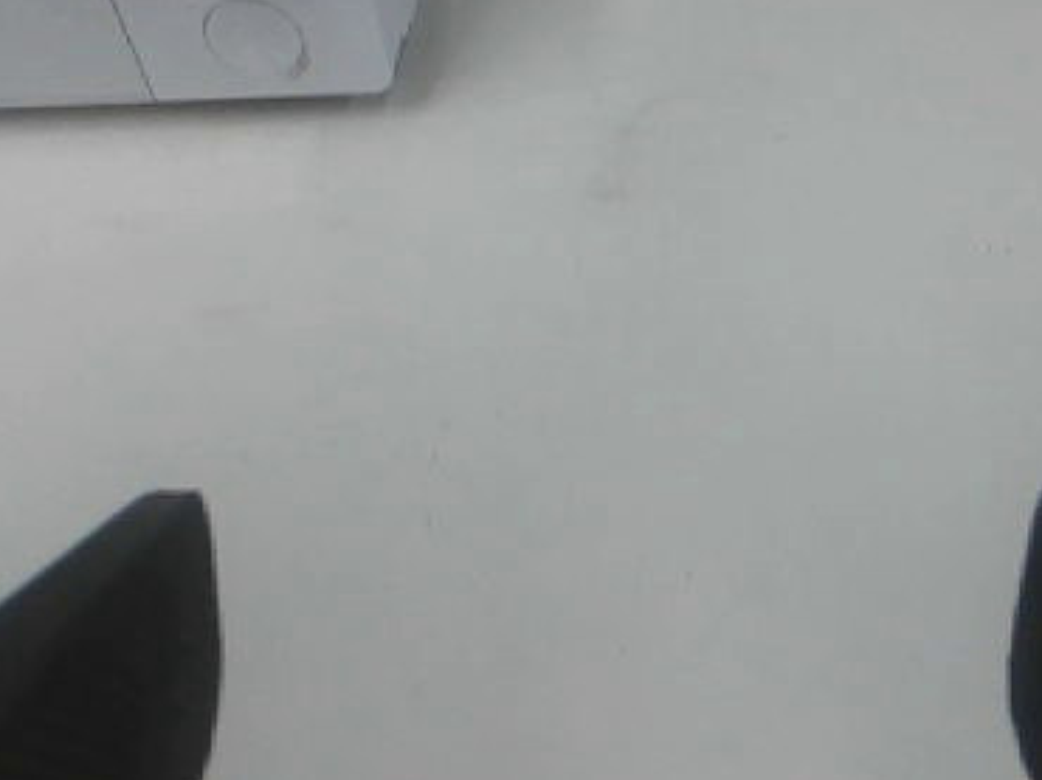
> Which edge of the photo, right or left, is the button at pixel (254,38) nearer to?
left
> On which side should I place a label so it sits over the button at pixel (254,38), right or left?
left
